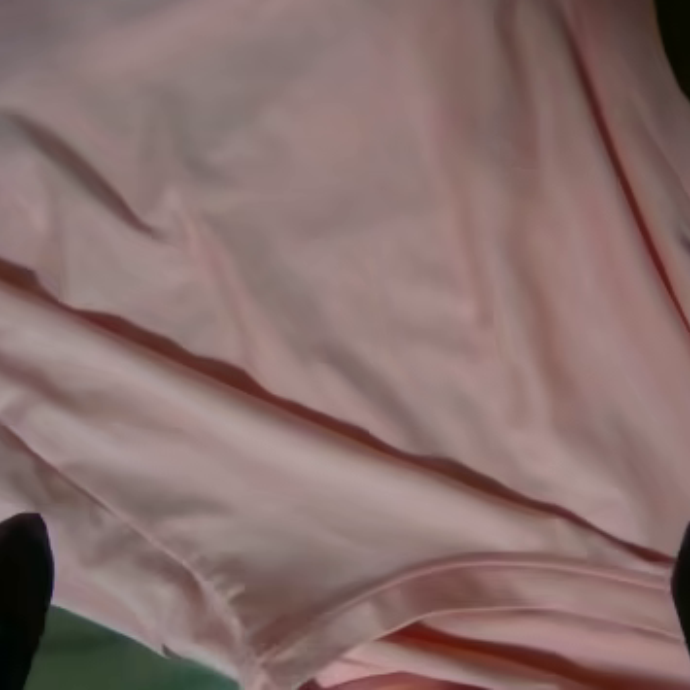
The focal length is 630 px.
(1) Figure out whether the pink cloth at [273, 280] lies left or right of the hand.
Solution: From what I can see, left.
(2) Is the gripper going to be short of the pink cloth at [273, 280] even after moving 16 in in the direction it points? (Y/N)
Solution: N
